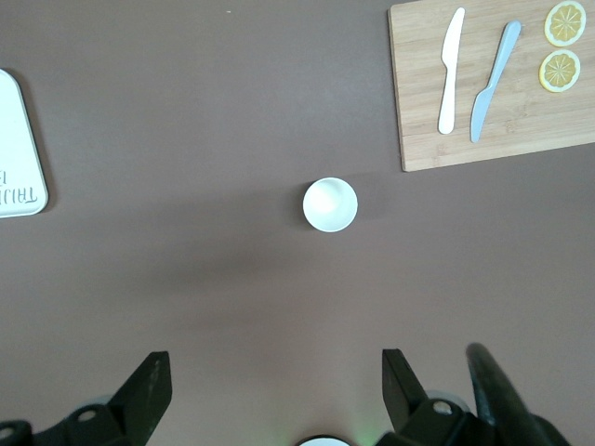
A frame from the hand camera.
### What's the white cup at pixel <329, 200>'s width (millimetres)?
roughly 76 millimetres

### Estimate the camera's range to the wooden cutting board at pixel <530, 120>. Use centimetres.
I'd say 54.5 centimetres.

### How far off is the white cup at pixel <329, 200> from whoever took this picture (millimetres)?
Roughly 560 millimetres from the viewpoint.

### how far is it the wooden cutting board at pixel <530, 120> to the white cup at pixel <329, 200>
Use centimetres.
Roughly 33.0 centimetres in a straight line.

